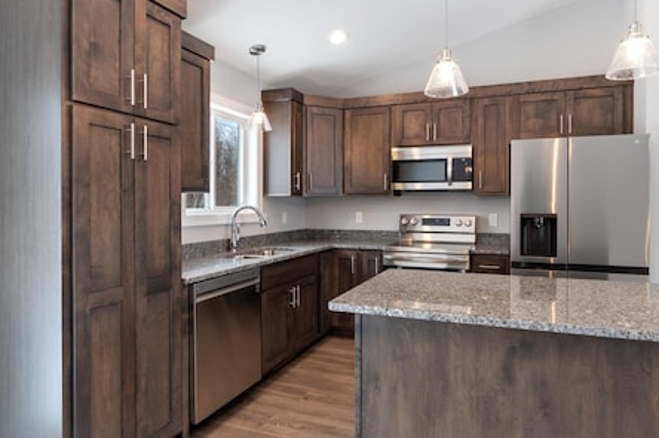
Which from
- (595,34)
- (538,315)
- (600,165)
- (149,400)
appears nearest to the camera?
(538,315)

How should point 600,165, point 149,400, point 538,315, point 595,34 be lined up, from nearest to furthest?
point 538,315
point 149,400
point 600,165
point 595,34

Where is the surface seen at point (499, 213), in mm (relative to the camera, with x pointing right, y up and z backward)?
(1637, 60, -4078)

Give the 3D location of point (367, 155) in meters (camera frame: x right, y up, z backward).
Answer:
(0.38, 0.62, -4.18)

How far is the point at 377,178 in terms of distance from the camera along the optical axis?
4150mm

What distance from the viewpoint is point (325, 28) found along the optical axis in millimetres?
3361

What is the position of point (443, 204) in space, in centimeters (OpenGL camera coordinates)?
(114, 15, -429)

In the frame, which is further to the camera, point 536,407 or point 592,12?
point 592,12

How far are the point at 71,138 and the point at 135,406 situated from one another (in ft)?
3.95

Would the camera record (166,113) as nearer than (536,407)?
No

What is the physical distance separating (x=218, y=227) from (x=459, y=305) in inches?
92.3

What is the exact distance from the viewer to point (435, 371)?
184cm

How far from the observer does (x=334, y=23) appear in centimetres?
330

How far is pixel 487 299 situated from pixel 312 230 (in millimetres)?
3205

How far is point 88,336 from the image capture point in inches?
73.5

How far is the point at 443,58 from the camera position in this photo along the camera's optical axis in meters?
1.94

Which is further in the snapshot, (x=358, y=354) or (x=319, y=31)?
(x=319, y=31)

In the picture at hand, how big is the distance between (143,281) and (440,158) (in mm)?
2722

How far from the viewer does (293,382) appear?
3.22 meters

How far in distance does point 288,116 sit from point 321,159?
509mm

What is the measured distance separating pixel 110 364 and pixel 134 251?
0.48m

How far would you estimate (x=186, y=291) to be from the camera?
2386mm

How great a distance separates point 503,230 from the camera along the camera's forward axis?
406 cm
